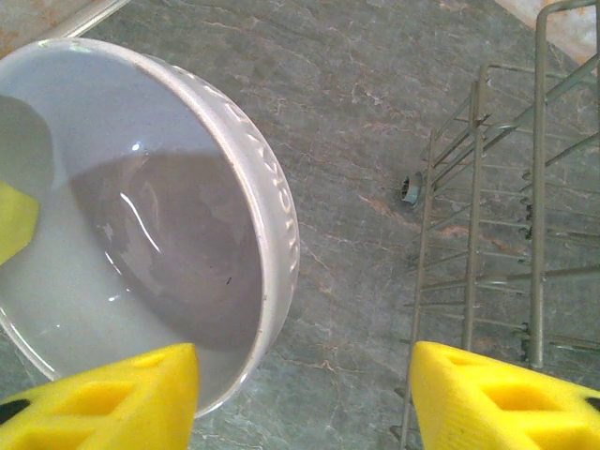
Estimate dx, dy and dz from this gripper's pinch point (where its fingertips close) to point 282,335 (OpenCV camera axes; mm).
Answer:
(-20, 70, 248)

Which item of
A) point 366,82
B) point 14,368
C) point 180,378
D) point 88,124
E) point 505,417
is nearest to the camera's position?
point 505,417

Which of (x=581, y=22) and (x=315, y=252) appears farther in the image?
(x=581, y=22)

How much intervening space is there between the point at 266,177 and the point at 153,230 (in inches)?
3.24

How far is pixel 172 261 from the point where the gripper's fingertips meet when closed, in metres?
0.089

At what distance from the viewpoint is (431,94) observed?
0.416 metres

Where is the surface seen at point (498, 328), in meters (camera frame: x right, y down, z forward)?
(0.188, 0.103, 0.352)

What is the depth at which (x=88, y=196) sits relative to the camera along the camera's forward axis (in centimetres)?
14.7

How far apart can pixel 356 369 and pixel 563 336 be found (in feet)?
0.678

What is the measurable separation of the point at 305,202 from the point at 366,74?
0.171 meters

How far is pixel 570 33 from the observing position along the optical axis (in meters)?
0.432

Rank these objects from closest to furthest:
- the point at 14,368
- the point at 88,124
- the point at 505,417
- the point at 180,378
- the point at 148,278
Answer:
the point at 505,417
the point at 180,378
the point at 88,124
the point at 148,278
the point at 14,368

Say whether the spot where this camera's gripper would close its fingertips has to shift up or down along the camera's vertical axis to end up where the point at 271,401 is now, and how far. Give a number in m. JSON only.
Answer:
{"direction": "down", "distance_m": 0.126}

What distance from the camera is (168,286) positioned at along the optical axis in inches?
6.22

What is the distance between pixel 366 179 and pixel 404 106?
10.1cm

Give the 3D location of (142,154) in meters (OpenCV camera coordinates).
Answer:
(-0.065, -0.027, 0.147)

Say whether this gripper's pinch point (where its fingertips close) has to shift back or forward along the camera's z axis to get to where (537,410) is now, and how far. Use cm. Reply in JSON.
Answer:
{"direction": "back", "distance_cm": 2.7}

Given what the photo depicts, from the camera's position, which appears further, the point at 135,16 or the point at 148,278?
the point at 135,16

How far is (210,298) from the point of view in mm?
154

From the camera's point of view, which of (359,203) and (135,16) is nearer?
(359,203)

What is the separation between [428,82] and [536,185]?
29.3cm

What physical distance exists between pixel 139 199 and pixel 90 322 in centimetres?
5.3

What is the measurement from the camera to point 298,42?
0.426m

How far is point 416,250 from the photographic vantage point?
368 mm

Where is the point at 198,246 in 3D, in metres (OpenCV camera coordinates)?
(-0.046, 0.010, 0.158)

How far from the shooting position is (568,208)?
1.272ft

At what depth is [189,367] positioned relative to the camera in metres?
0.087
